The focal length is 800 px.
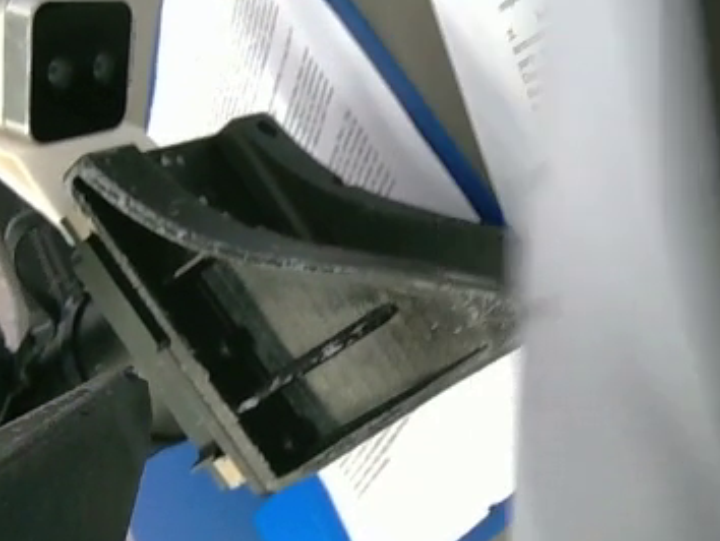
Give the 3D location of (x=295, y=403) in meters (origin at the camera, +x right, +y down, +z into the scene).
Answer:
(-0.017, 0.035, 0.212)

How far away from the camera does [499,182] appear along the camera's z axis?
240 mm

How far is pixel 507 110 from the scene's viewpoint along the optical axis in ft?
0.755

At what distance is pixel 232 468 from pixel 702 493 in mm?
132

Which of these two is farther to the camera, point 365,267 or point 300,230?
point 300,230

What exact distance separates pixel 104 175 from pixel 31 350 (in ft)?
0.310

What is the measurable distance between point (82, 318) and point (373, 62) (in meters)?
0.130

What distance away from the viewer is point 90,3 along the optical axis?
0.778 feet

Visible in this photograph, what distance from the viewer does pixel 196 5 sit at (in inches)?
15.41

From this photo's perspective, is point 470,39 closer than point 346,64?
Yes

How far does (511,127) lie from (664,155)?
0.053m

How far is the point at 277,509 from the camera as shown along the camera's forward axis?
460 mm

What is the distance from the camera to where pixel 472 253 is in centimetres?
23.4

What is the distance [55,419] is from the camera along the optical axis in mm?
114

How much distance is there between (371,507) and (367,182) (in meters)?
0.157

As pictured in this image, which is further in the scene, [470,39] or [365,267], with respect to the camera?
[470,39]

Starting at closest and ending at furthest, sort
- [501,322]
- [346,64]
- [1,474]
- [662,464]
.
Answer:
[1,474] → [662,464] → [501,322] → [346,64]

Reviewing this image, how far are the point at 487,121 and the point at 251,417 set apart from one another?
0.110 m

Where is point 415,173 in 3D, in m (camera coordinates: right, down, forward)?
(0.020, -0.033, 0.275)

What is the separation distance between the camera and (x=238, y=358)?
0.696 feet

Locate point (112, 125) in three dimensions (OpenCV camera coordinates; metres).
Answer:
(-0.079, -0.047, 0.260)

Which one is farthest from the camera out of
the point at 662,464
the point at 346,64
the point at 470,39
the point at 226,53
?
the point at 226,53

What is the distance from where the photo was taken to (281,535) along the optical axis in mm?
464
